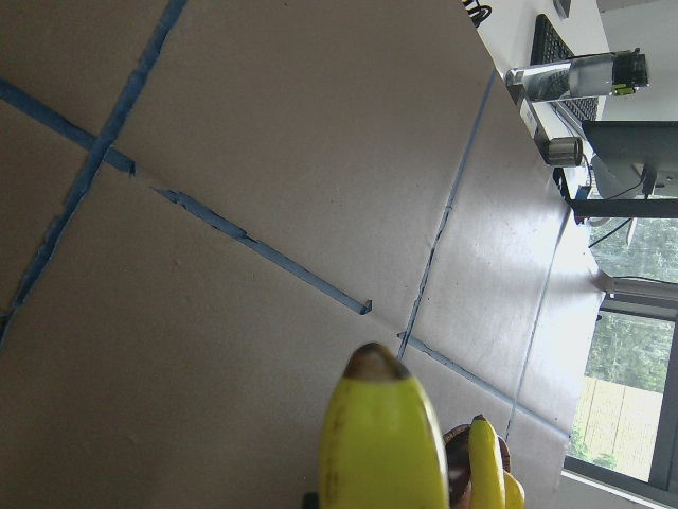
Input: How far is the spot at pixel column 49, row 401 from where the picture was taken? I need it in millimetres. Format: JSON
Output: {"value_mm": 295}
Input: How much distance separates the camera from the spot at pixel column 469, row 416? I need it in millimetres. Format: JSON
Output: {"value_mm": 735}
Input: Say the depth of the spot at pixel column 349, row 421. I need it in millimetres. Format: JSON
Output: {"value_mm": 287}
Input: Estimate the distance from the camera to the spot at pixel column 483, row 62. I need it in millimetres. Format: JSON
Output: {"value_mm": 660}
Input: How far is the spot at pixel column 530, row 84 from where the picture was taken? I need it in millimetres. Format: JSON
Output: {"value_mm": 902}
